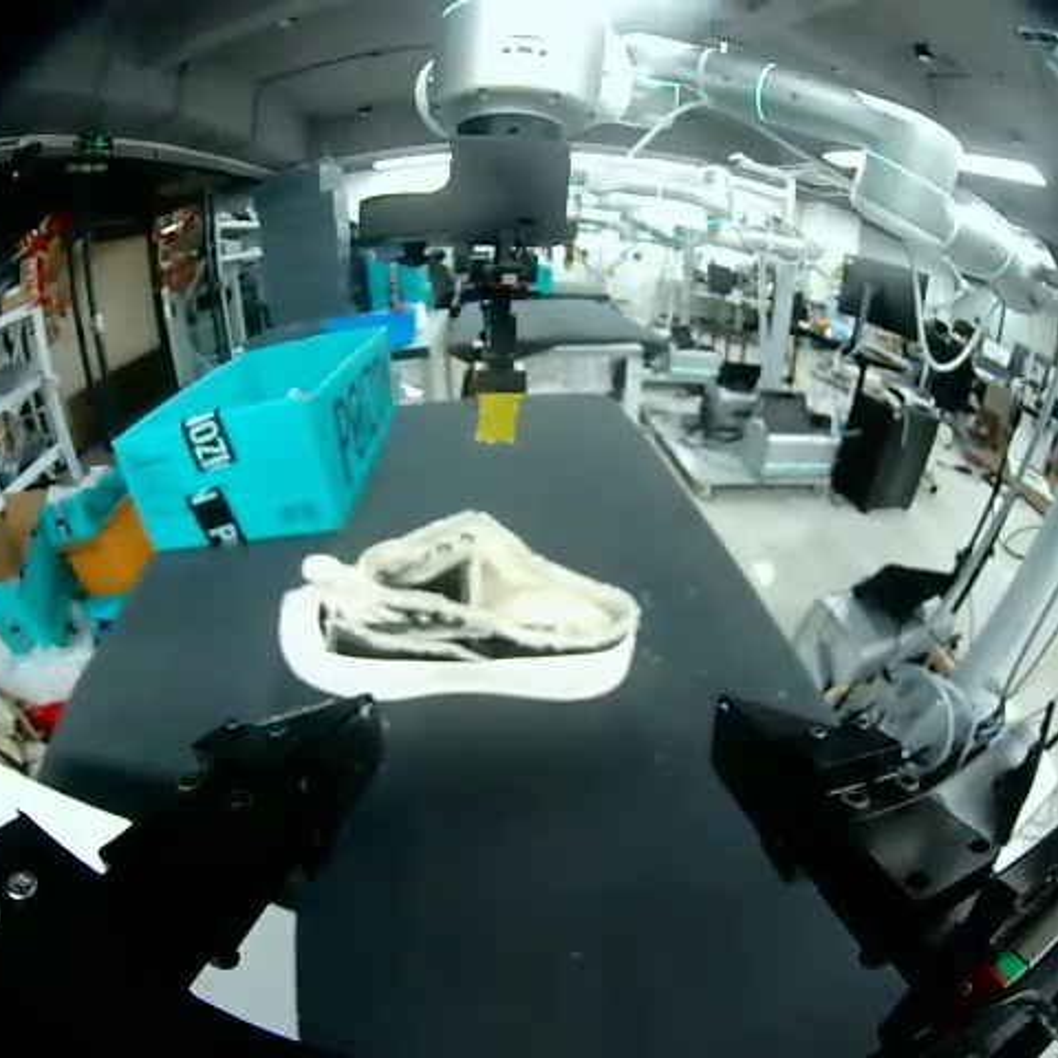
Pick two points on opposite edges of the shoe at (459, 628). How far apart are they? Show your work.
Real span ≈ 12.4 cm
Edges: (459, 514), (459, 693)
Apparent span = 693 − 514 = 179 px
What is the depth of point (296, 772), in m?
0.06
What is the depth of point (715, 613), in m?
0.38
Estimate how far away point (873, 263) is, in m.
1.46
